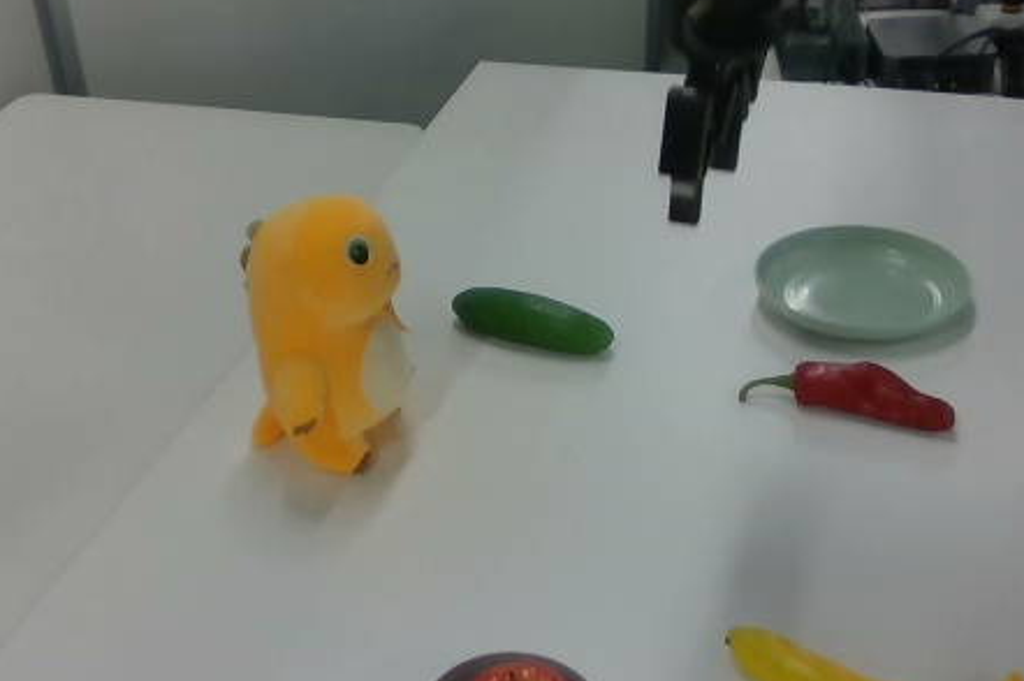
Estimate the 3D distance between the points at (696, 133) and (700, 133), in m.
0.003
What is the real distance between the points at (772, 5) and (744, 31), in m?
0.024
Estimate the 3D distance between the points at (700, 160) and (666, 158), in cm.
2.4
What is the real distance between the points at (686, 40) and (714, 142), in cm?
7.1
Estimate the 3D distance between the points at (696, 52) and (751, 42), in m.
0.036
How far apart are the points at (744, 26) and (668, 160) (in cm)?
9.8
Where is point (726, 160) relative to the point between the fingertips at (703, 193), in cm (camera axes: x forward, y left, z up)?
2.5, -2.3, 2.9
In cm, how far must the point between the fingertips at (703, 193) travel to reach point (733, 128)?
5.6
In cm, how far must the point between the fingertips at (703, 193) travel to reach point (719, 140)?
7.4
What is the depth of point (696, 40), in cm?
93.8
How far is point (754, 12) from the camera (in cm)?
92.2
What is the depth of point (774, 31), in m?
0.944
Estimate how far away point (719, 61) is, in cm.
93.9
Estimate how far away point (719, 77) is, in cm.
94.8
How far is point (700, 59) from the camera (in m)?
0.942
